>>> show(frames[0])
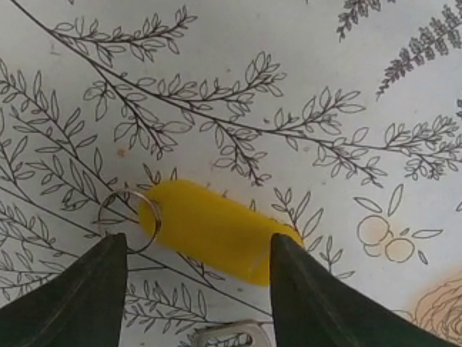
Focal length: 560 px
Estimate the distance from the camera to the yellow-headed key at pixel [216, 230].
6.1 in

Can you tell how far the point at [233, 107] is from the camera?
5.6 in

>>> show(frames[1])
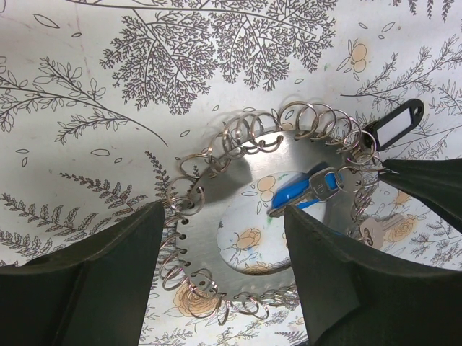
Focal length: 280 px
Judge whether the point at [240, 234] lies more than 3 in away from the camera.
Yep

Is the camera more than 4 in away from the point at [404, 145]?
Yep

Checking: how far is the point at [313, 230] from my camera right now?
4.1 in

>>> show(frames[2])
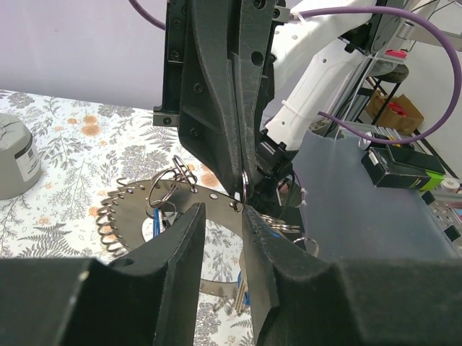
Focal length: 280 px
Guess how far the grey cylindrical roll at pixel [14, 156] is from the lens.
17.9 in

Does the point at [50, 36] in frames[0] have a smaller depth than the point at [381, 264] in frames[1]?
Nope

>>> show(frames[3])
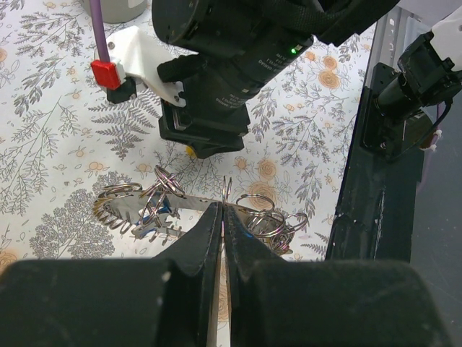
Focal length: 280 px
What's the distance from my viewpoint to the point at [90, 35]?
16.8 in

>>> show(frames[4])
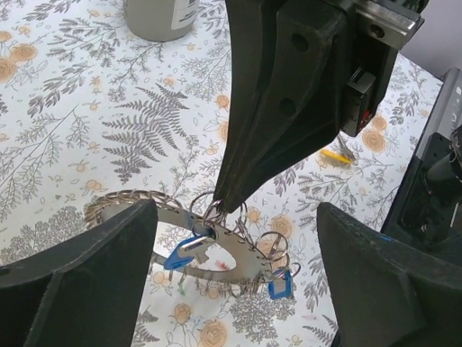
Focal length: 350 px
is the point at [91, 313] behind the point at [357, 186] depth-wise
Nope

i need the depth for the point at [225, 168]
7.5 in

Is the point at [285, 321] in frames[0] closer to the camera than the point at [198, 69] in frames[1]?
Yep

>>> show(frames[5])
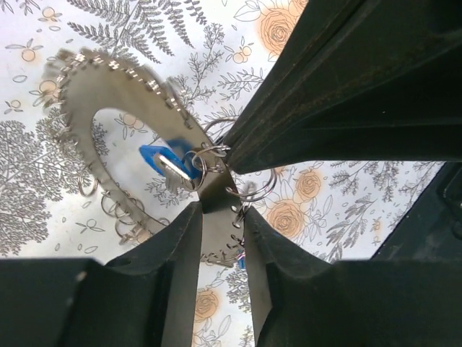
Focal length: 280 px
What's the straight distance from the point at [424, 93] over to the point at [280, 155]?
1.7 in

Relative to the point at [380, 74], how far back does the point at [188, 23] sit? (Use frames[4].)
14.3 in

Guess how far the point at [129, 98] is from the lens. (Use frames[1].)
5.4 in

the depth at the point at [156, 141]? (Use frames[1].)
5.9 in

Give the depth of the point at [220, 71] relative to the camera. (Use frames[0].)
5.5 in

